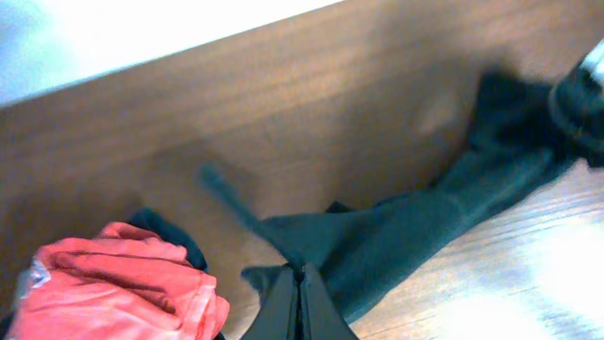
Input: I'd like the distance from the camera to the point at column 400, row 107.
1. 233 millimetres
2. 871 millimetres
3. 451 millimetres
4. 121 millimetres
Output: 3
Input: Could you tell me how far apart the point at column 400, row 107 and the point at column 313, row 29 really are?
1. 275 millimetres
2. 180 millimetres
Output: 2
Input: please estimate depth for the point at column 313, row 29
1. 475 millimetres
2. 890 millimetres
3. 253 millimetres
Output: 1
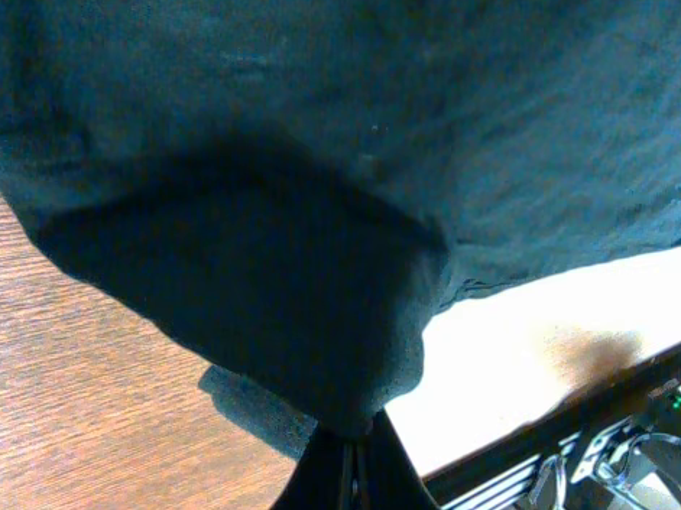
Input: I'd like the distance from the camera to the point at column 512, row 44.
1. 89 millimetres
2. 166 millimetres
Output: 2
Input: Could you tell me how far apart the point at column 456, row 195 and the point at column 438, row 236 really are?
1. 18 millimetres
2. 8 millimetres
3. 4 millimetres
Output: 1
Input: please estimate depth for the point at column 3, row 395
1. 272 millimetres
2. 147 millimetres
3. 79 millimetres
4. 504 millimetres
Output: 2
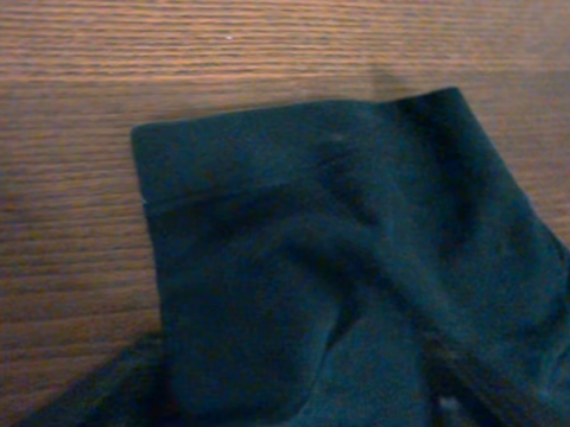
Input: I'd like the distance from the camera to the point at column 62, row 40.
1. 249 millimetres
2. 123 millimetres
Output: 2
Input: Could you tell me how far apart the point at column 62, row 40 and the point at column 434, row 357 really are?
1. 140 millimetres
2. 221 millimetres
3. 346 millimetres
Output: 1
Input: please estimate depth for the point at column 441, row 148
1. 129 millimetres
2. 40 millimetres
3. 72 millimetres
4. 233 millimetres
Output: 1
